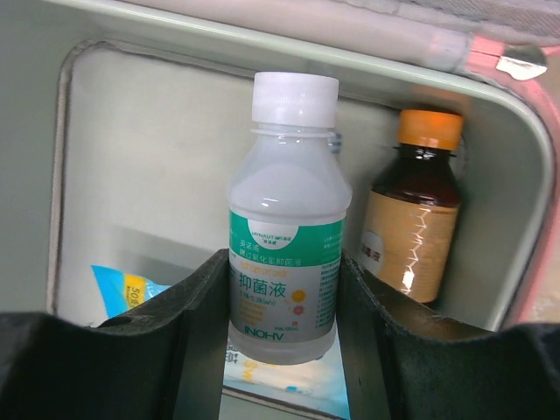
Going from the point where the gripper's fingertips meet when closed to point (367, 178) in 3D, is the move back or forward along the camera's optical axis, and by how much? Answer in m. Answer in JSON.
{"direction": "forward", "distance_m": 0.049}

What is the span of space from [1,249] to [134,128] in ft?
0.424

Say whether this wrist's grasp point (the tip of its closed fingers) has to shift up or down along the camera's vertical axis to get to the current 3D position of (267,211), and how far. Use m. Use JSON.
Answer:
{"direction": "up", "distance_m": 0.019}

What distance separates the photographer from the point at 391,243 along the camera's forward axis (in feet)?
0.538

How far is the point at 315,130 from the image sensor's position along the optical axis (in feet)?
0.360

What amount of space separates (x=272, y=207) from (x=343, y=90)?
9.7 cm

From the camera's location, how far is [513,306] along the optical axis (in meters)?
0.131

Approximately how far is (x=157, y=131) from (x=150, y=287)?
3.54 inches

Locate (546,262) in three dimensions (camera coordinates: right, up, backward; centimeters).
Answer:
(9.3, -1.7, -12.2)

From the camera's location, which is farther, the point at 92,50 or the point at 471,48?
the point at 92,50

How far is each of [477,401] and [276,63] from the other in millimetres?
139

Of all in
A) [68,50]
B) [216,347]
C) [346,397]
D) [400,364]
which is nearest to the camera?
[400,364]

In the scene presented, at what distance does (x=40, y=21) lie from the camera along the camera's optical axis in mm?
143

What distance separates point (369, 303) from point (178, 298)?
49mm

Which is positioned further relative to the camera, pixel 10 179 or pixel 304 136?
pixel 10 179

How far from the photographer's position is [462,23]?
10.6cm

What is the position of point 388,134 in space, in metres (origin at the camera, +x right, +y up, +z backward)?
(0.057, 0.046, -0.193)

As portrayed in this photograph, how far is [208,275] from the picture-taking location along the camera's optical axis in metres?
0.109

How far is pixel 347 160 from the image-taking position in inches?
7.85

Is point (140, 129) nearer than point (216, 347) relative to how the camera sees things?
No

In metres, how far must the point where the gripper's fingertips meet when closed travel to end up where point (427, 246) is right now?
0.068

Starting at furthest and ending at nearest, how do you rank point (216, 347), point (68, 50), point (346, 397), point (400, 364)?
point (346, 397) > point (68, 50) > point (216, 347) > point (400, 364)

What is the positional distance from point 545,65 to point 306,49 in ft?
0.248

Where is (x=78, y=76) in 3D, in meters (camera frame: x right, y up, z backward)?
(-0.120, 0.080, -0.196)

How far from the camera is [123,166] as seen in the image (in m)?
0.208

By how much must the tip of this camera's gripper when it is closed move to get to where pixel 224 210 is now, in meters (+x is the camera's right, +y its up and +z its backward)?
(-0.036, 0.021, -0.058)

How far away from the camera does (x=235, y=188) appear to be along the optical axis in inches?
4.44
